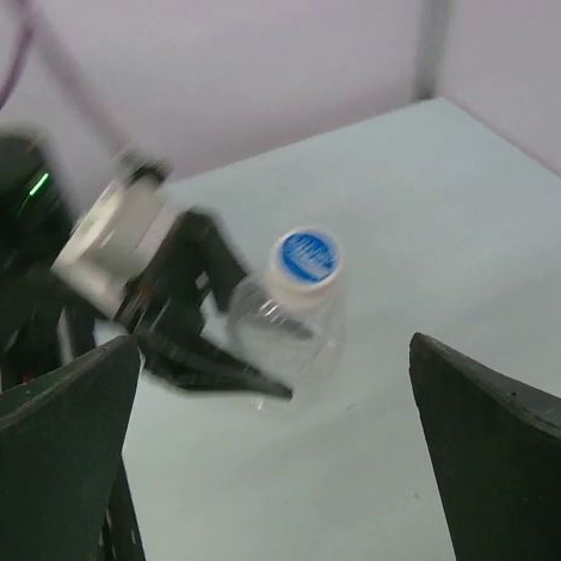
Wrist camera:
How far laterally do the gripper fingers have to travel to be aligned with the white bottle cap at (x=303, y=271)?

Right by 0.5 inches

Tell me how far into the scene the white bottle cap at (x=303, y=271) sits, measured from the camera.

About 7.6 inches

